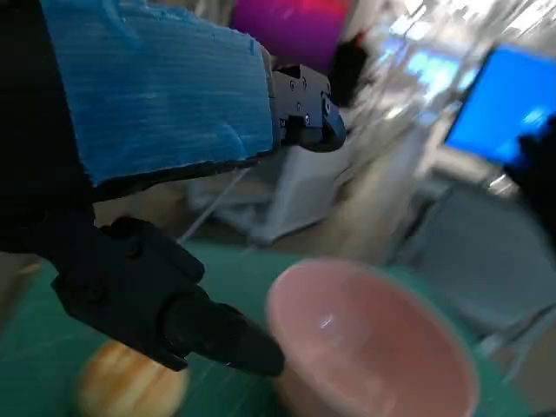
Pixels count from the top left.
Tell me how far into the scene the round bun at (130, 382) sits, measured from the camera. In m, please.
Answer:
It's about 0.247 metres away.
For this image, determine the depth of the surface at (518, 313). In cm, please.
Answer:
The depth is 108.0 centimetres.
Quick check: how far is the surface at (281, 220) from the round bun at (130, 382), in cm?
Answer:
roughly 138.2 centimetres
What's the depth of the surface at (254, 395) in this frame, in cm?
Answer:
About 31.7 centimetres.
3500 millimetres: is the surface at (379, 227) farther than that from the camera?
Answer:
no
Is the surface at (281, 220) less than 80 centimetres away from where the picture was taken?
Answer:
no
